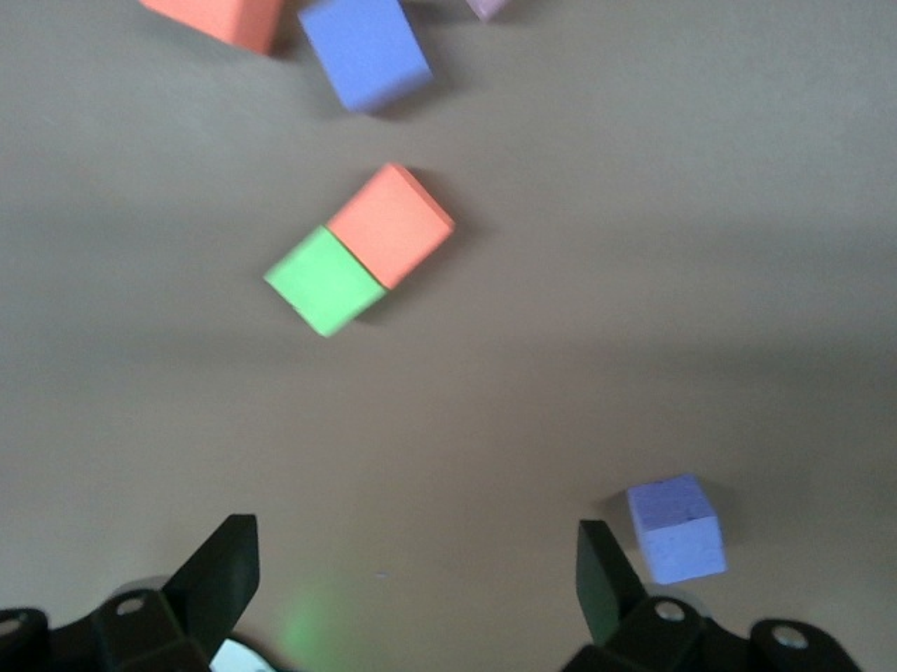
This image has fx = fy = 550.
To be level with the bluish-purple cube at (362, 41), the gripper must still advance 0.192 m.
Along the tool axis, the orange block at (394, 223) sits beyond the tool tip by 0.219 m.
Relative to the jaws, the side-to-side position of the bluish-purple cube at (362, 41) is 0.046 m left.
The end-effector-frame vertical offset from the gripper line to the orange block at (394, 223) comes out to 0.125 m up.
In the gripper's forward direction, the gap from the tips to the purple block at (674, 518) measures 0.273 m.
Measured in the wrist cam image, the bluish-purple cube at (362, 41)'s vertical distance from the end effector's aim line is 0.233 m up.
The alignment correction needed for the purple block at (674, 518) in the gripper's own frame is 0.193 m right and 0.108 m down.
